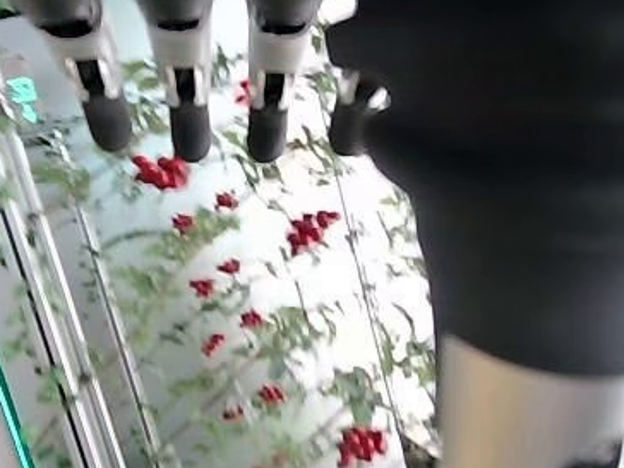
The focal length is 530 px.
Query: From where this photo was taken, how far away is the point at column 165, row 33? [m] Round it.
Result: About 0.14 metres.
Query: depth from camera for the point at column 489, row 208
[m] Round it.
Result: About 0.06 metres.
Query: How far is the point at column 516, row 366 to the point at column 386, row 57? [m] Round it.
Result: About 0.04 metres.
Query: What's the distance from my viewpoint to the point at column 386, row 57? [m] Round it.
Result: About 0.07 metres.
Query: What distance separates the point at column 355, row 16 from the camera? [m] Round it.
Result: About 0.07 metres.
